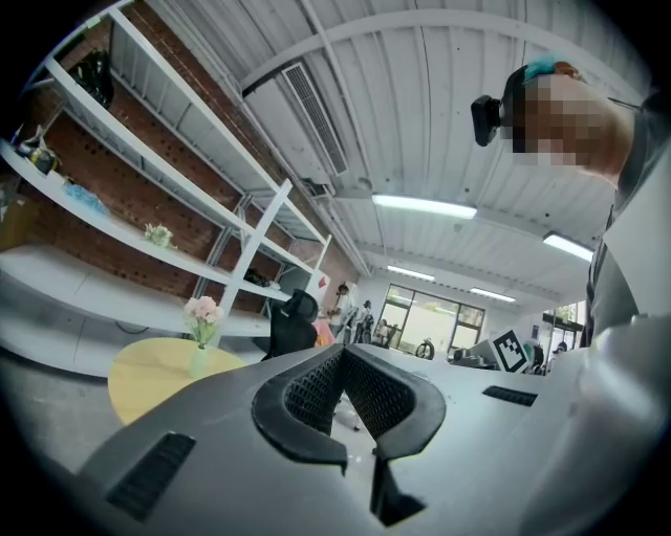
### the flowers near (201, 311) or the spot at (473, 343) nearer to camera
The flowers near (201, 311).

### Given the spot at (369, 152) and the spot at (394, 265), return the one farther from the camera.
The spot at (394, 265).

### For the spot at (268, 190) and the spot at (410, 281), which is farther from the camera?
The spot at (410, 281).

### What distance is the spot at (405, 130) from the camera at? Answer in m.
1.19 m.

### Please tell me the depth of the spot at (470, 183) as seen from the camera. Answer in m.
1.36 m.

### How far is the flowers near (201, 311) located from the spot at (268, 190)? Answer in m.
1.21 m.

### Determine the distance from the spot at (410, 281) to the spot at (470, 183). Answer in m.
4.25 m.

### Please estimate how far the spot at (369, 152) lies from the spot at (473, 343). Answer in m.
5.92 m.

